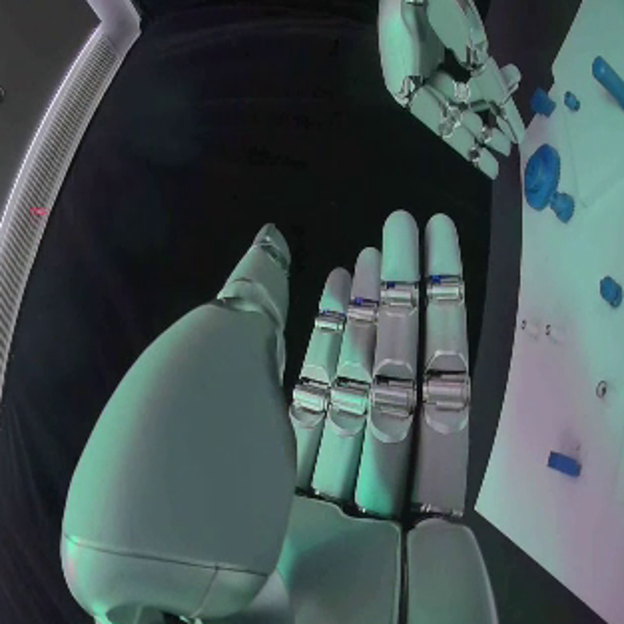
Question: Report the depth value at pixel <369, 154>. Give it in m. A rough figure will do.
Answer: 0.68 metres

Question: what depth is pixel <282, 166> at
Give it in m. A rough figure will do.
Answer: 0.69 metres

Question: How much distance separates the camera from pixel <26, 421> in m? A rough figure will do.
Answer: 0.57 metres

Question: So how far is pixel <218, 164> from pixel <282, 166> in m? A rough figure will do.
Answer: 0.19 metres

